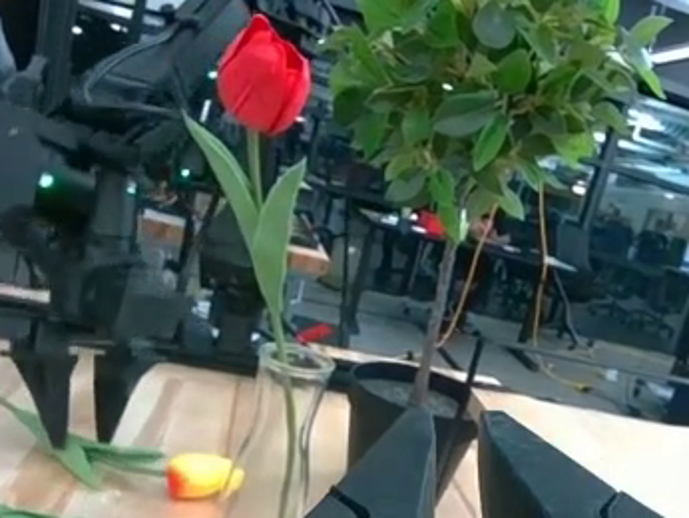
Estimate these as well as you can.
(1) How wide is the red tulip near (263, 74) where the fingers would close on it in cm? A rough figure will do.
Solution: 4
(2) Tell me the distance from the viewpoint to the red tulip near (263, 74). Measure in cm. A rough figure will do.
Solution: 28
